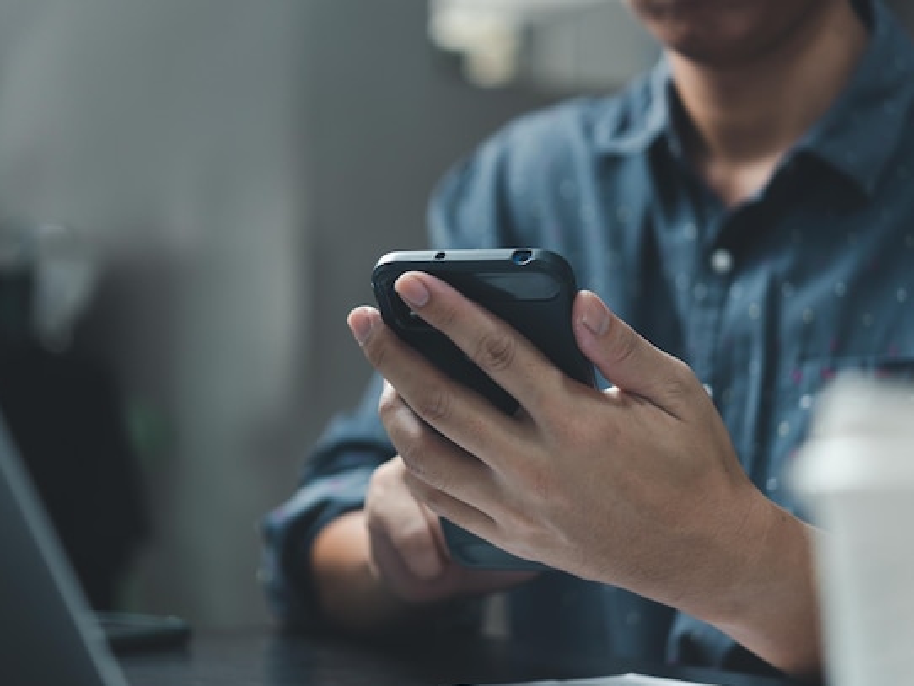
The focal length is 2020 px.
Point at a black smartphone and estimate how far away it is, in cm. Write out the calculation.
Pixel: (513, 302)
Edge pixels: (486, 251), (496, 568)
Size in pixels = √((496 - 486)² + (568 - 251)²) = 317 px
Real size ≈ 14.0 cm
Distance = focal length · real size / size in pixels = 2020 · 14.0 / 317 = 89.2 cm
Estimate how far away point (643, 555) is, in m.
0.935
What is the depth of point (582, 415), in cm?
89.6
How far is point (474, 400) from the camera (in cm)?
91.4
